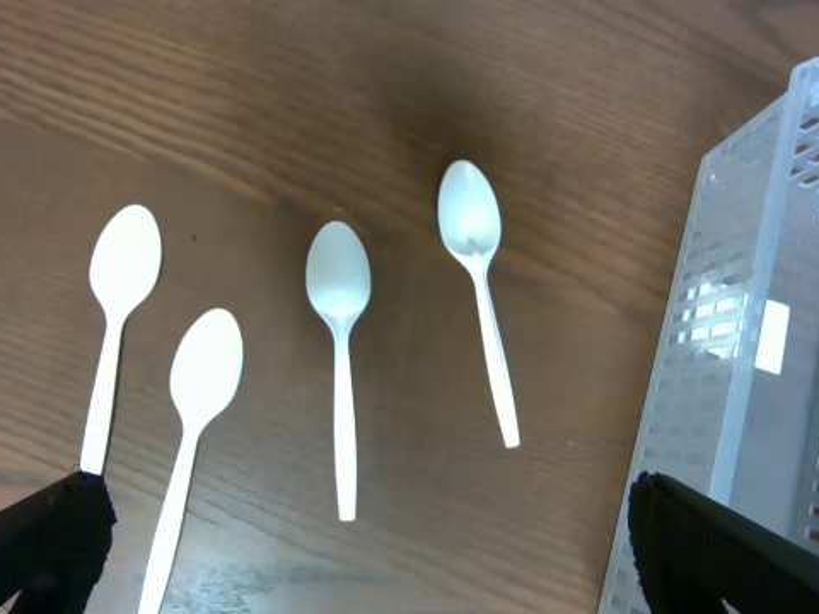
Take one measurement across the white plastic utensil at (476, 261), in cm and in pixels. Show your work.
Actual size ≈ 17.0 cm
Opposite edges: (459, 160), (507, 445)
Size in pixels = sqrt((507 - 459)^2 + (445 - 160)^2) = 289 px
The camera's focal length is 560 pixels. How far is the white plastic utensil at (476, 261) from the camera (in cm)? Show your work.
Depth = focal length * actual size / size in pixels = 560 * 17.0 / 289 = 32.9 cm
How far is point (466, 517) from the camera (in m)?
0.309
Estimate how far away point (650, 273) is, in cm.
34.5
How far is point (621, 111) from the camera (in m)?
0.363
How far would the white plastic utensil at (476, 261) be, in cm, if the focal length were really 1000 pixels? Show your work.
Depth = focal length * actual size / size in pixels = 1000 * 17.0 / 289 = 58.8 cm
